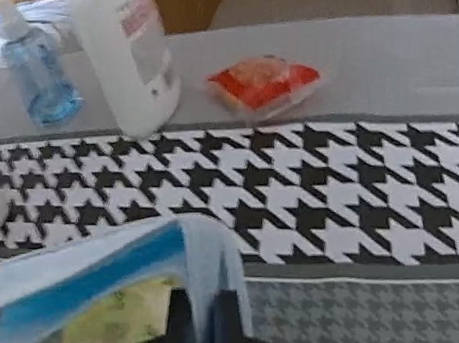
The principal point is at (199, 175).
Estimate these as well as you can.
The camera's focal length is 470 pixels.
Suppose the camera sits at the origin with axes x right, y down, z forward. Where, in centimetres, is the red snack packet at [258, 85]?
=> (4.0, -6.9, 32.5)
